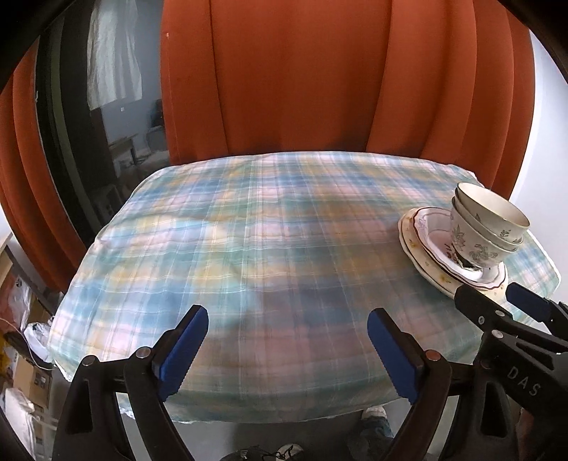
Prompt: From this vantage point, how far off is the surface at (372, 93)?
Response: ~48.2 cm

Prompt: Where along the depth axis is the surface at (463, 343), counting from the camera?
Response: ~18.1 cm

Prompt: From where this photo was taken, how far away is the surface at (333, 367)?
Response: ~18.2 cm

Prompt: Which is closer to where the photo was taken from, the surface at (343, 118) or the surface at (440, 237)?
Response: the surface at (440, 237)

Prompt: Tell me the distance from the viewpoint to the surface at (331, 127).
Response: ~56.5 cm

Prompt: What distance is the surface at (267, 118) from the camera at?
Response: ~53.0 cm

